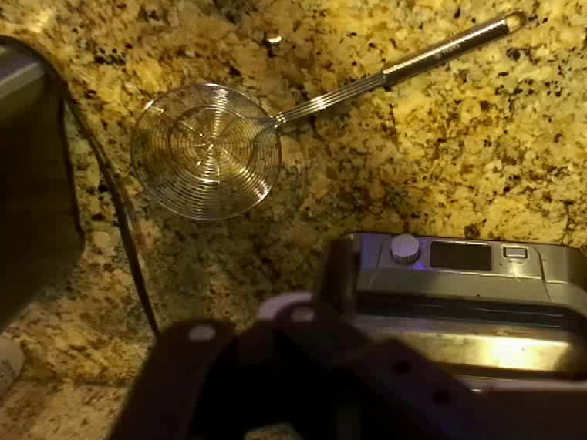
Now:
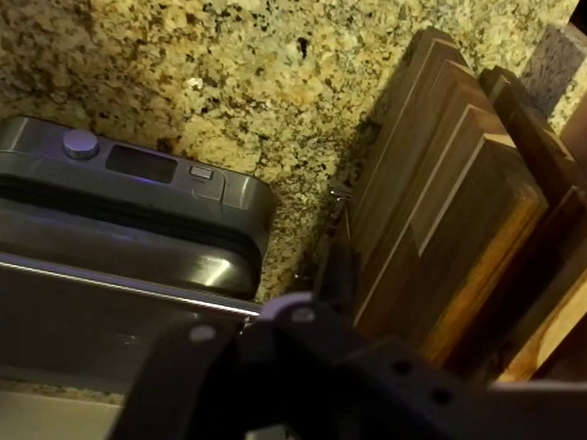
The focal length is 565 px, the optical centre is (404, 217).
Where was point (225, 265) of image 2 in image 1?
[564, 347]
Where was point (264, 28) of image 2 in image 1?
[558, 93]
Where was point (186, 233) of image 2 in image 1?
[518, 319]
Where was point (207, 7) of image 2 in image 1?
[499, 89]
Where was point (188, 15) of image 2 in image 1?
[482, 103]
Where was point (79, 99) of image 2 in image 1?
[393, 206]
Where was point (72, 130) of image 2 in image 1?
[396, 237]
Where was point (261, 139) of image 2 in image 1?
[566, 204]
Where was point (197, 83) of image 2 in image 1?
[497, 165]
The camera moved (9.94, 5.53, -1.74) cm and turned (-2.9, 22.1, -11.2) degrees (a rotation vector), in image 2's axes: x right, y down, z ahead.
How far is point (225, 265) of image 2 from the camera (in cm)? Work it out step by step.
In image 1: (564, 347)
Lens distortion: small
With the camera's turn undone = (564, 347) rotated by (2.9, -22.1, 11.2) degrees = (318, 321)
Parallax in x = 318 - 225 = 93 px
Pixels from centre = 318 - 404 = -86 px
Depth = (focal length · move right - pixels from centre · move ahead) / parallax = (565 · 9.94 - (-86) · (-1.74)) / 93 = (5616.1 - 149.64) / 93 = 5466.46 / 93 = 58.8 cm
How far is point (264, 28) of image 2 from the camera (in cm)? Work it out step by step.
In image 1: (558, 93)
Lens distortion: small
With the camera's turn undone = (558, 93) rotated by (2.9, -22.1, 11.2) degrees = (361, 78)
Parallax in x = 361 - 264 = 97 px
Pixels from centre = 361 - 404 = -43 px
Depth = (focal length · move right - pixels from centre · move ahead) / parallax = (565 · 9.94 - (-43) · (-1.74)) / 97 = (5616.1 - 74.82) / 97 = 5541.28 / 97 = 57.1 cm
